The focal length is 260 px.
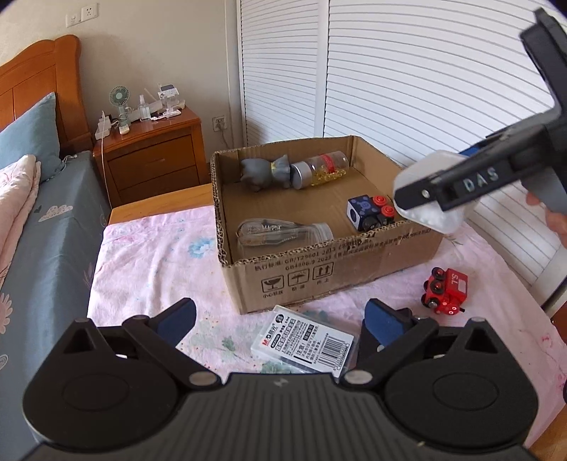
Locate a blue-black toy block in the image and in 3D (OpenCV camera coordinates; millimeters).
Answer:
(370, 212), at (109, -31, 306)

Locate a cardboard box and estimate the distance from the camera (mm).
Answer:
(336, 262), 239 mm

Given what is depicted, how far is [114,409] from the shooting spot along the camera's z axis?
41mm

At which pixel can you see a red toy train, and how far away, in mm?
(444, 292), 238 mm

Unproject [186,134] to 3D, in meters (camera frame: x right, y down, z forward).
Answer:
(-0.389, -0.430, 0.989)

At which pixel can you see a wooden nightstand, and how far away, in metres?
(152, 156), 0.965 metres

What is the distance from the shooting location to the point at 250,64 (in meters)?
1.114

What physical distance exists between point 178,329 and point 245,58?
1.417 m

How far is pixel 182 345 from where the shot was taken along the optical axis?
0.230m

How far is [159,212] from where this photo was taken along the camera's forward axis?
39.3 cm

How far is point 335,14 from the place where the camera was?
0.526 metres

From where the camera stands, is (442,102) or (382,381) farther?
(442,102)

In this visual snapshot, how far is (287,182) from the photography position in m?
0.394

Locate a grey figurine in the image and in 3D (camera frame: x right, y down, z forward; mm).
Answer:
[260, 170], at (-29, -99, 377)

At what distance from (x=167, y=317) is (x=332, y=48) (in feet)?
2.617

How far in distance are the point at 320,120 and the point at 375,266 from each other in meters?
0.679

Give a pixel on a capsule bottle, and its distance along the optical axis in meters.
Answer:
(320, 168), 0.384 meters

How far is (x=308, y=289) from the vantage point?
10.05 inches

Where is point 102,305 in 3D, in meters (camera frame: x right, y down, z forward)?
(-0.214, 0.081, 0.258)

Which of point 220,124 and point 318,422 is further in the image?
point 220,124

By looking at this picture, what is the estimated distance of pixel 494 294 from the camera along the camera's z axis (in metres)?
0.250

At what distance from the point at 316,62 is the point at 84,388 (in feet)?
2.984

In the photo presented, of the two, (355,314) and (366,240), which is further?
(355,314)
